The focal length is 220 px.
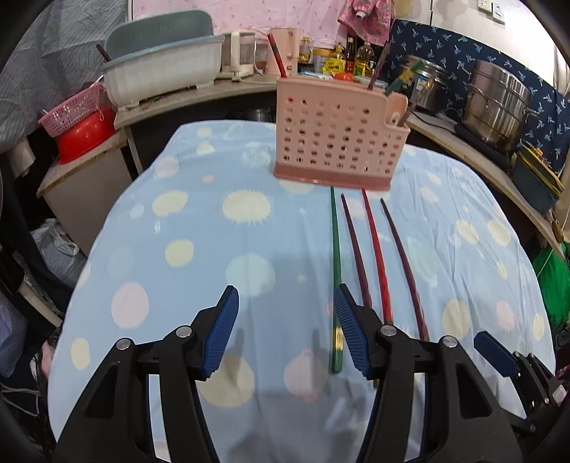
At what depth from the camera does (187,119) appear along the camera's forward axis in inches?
22.51

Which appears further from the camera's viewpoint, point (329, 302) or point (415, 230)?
point (415, 230)

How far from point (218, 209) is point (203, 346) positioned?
0.700 ft

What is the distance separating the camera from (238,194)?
288mm

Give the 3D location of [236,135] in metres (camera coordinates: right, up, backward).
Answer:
(-0.100, 0.193, -0.408)

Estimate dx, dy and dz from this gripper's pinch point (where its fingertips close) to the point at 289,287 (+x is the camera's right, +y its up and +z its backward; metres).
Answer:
(0.004, -0.018, -0.071)

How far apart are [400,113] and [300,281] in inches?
11.24

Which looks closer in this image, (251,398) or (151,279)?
(251,398)

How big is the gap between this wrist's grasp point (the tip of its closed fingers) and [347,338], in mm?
50

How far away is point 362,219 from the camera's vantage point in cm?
26.8

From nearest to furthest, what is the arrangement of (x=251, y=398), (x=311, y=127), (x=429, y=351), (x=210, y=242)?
(x=429, y=351) < (x=251, y=398) < (x=210, y=242) < (x=311, y=127)

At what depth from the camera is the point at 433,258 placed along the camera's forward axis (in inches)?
9.05

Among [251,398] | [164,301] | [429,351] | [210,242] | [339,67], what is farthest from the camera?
[339,67]

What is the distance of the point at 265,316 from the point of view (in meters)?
0.180

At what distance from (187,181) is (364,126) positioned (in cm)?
26.4

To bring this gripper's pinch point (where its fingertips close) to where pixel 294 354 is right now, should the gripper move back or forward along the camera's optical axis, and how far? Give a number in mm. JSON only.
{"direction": "forward", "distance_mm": 27}

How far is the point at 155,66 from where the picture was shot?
415 mm

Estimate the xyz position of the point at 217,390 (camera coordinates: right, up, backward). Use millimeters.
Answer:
(-52, -123, -130)

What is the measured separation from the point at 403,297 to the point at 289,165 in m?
0.228

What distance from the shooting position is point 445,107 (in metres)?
0.851

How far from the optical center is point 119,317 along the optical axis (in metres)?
0.155

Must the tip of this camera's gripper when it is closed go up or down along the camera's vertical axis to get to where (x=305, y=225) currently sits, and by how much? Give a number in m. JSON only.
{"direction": "up", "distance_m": 0.042}

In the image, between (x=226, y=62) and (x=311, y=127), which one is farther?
(x=226, y=62)

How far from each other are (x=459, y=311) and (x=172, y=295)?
0.306m

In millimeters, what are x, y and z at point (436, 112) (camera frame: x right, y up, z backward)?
(722, 566, -746)

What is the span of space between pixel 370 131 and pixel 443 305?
0.229 meters

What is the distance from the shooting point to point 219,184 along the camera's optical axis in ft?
0.989
